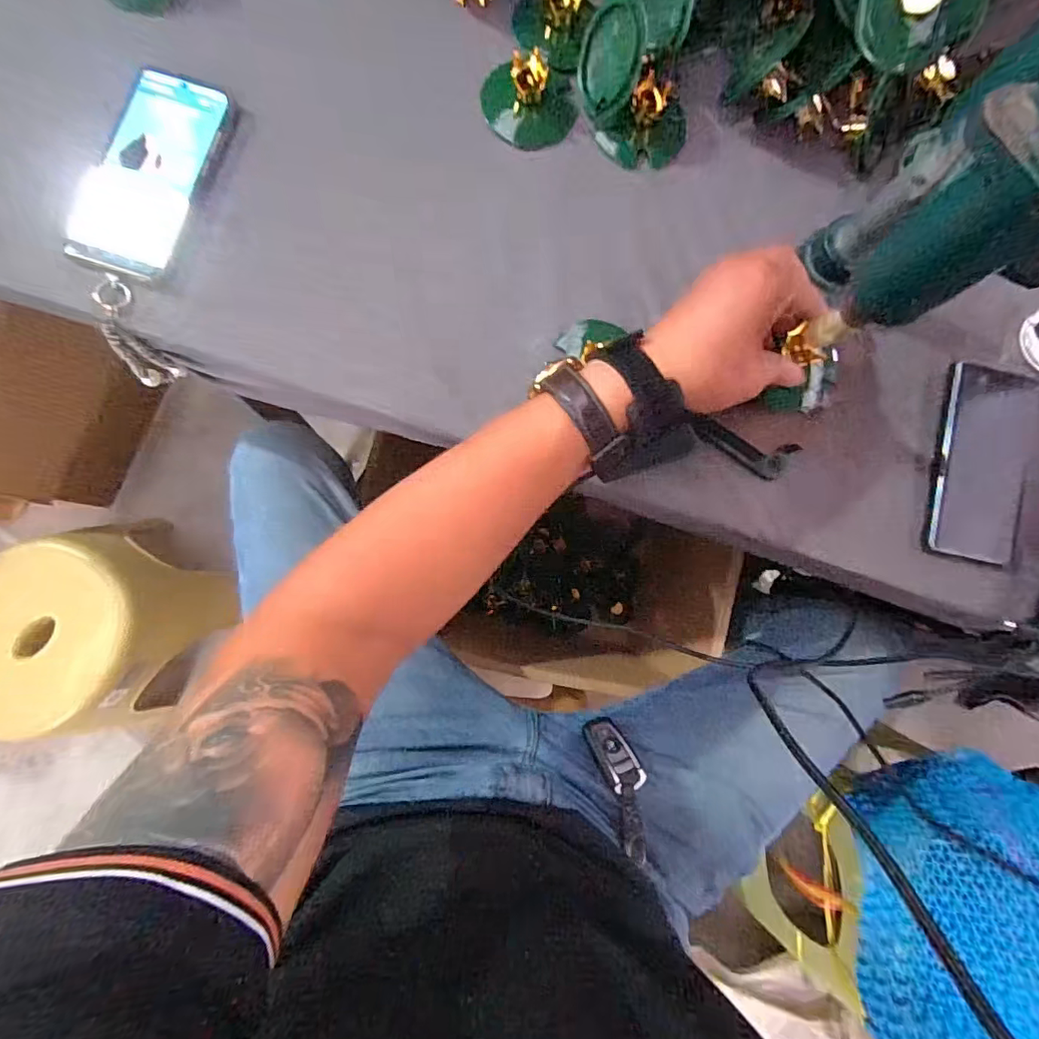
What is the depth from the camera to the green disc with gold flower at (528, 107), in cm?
44.1
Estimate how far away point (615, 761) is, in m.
0.532
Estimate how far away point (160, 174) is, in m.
0.417
